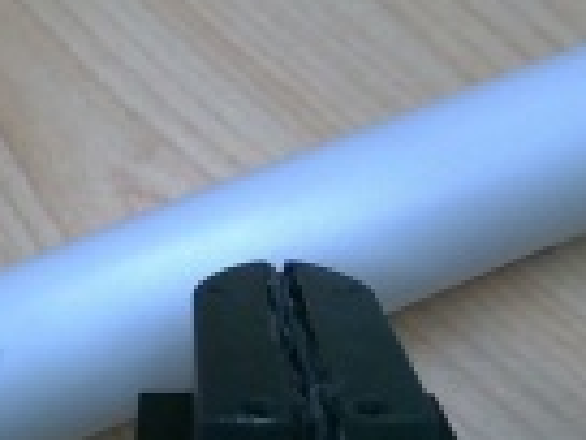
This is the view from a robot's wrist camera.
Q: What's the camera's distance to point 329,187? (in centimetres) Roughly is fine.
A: about 12 centimeters
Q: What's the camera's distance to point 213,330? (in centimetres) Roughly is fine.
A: about 9 centimeters
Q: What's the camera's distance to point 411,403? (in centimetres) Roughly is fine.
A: about 8 centimeters
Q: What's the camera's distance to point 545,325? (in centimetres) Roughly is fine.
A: about 13 centimeters
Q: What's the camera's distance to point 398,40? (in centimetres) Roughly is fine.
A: about 16 centimeters
